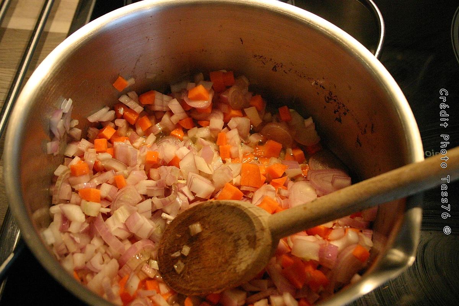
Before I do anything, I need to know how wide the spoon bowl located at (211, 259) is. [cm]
4.8
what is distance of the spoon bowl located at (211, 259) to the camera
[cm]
23.9
